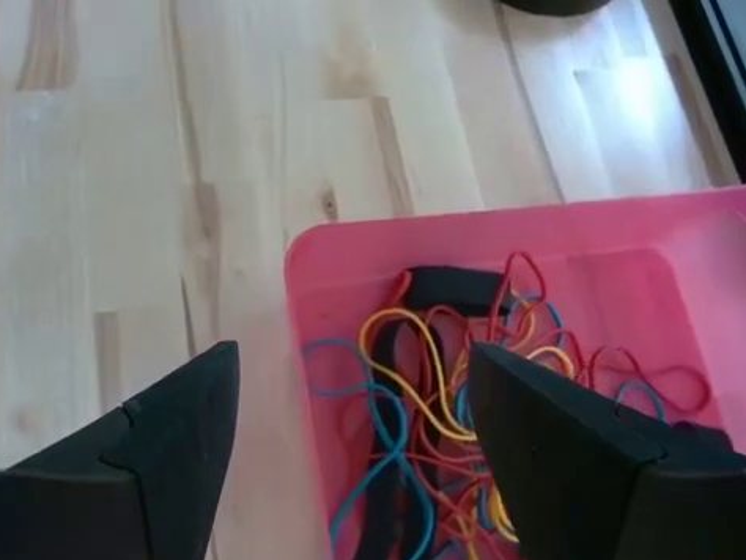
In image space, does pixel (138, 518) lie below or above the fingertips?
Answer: below
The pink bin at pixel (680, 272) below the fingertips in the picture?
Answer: no
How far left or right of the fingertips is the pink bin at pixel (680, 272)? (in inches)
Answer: 8.3 to the right
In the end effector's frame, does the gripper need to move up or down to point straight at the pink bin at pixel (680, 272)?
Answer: down
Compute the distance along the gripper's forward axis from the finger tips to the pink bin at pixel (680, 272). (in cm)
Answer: 19.6
